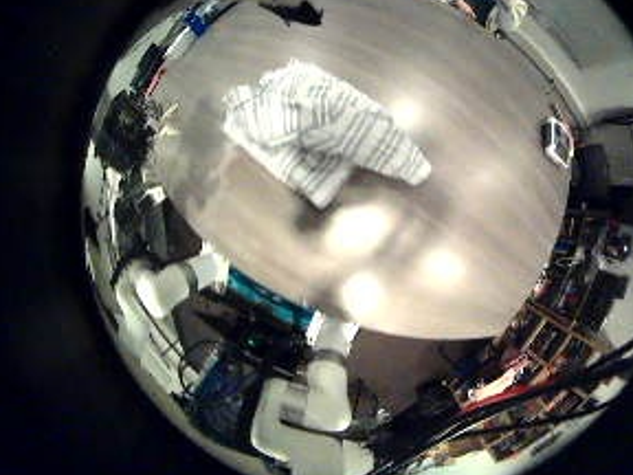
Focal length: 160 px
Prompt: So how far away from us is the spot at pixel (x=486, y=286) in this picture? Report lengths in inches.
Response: 11.5

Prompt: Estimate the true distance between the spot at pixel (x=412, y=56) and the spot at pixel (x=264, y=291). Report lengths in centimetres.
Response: 81.6

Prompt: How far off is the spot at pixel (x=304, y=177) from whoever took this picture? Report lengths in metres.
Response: 0.310

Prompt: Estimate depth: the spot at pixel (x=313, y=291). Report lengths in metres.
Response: 0.409

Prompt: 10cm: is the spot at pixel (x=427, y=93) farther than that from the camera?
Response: yes

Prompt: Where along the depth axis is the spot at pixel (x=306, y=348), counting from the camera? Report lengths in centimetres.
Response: 54.0

